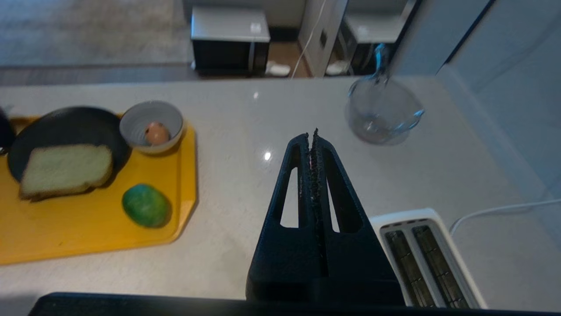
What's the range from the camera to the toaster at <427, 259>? About 39 centimeters.
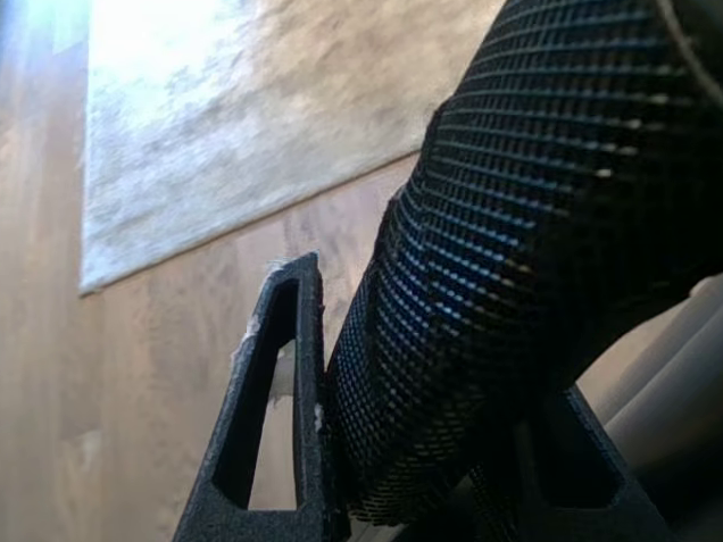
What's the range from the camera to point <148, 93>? About 245 centimeters.
